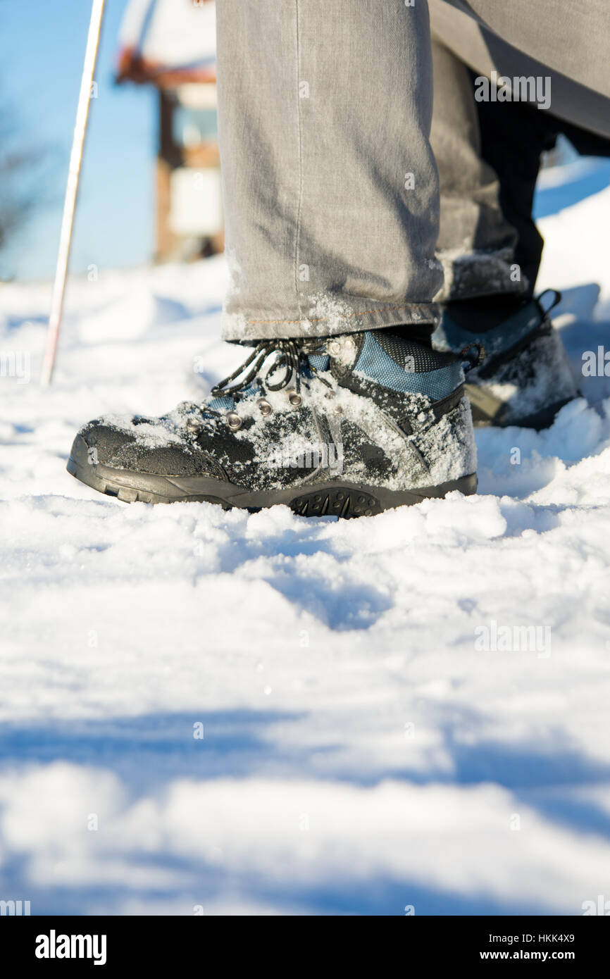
- the snow covered boot located at (300, 433) camera depth: 81.0 cm
- the spot at pixel (222, 401) distance to camera: 82.1 cm
- measured depth of the boot sole located at (253, 500): 80.6 cm
- camera depth of the blue mesh panel on boot located at (404, 376): 81.3 cm
- the spot at pixel (361, 287) z-depth: 79.9 cm
- estimated depth of the spot at pixel (406, 726): 55.5 cm
- the spot at pixel (289, 614) z-depth: 62.7 cm
